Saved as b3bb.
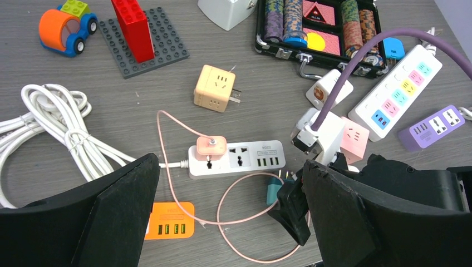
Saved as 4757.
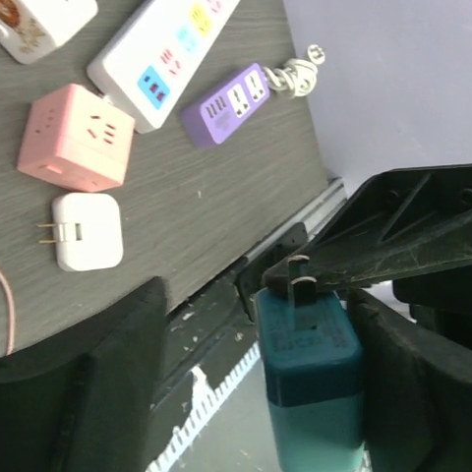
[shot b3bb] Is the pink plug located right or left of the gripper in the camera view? Right.
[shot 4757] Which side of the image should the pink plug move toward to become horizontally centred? Right.
